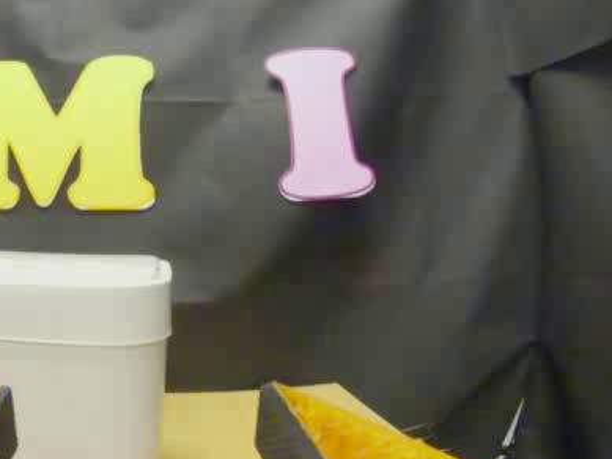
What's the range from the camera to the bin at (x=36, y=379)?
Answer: 295 millimeters.
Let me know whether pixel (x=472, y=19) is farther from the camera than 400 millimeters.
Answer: Yep.
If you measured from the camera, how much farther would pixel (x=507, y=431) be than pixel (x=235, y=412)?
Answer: 193 millimeters.
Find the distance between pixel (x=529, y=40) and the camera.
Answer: 826 millimeters.
